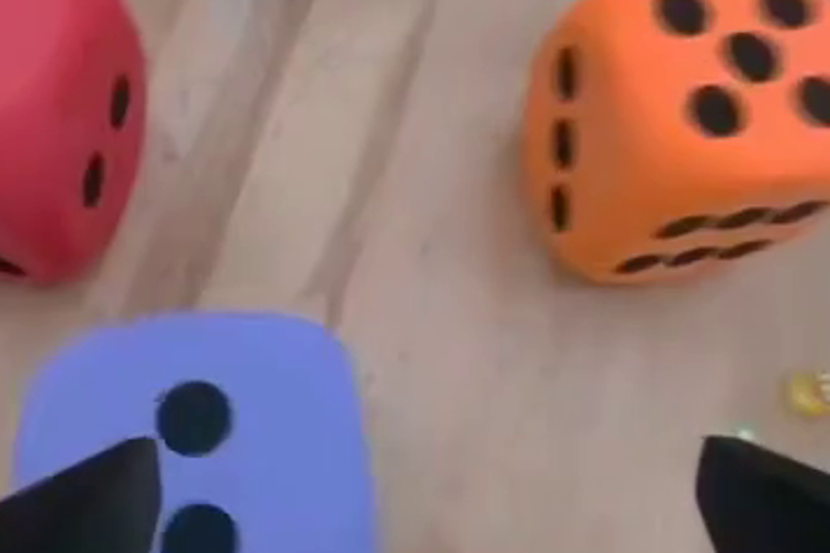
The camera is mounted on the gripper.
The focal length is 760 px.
The lateral shift required before the jaws line up with the orange die located at 700,131 is 0.08 meters to the right.
Compared with the jaws, the purple die located at 229,384 is off to the left.
Seen from the camera, the orange die located at 700,131 lies at a depth of 0.20 meters.
